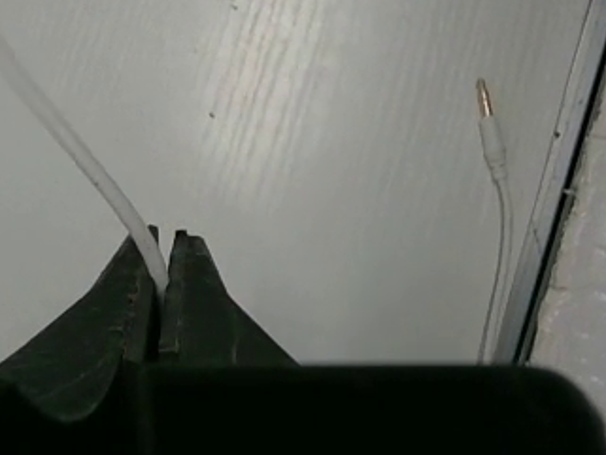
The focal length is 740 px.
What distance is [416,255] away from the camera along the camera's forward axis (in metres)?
0.278

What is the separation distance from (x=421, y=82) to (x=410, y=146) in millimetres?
24

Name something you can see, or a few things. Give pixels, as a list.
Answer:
- cable (19, 74)

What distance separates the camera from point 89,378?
0.077 m

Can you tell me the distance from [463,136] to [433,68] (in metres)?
0.027

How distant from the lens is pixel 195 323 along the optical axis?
3.76 inches

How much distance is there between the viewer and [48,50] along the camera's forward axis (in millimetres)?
280

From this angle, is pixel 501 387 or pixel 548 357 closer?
pixel 501 387

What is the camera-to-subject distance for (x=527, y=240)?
27.7cm

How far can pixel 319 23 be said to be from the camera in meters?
0.279

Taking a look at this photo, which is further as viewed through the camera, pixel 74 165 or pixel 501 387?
pixel 74 165

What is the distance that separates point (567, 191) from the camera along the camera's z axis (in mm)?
276

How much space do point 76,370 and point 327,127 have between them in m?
0.208

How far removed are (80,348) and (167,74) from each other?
208mm

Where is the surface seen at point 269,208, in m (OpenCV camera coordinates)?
(-0.013, -0.007, 0.278)

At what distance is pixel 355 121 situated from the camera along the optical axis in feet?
0.912

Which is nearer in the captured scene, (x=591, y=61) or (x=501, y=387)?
(x=501, y=387)

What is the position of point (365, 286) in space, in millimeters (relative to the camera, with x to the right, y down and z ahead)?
(22, 21, 278)
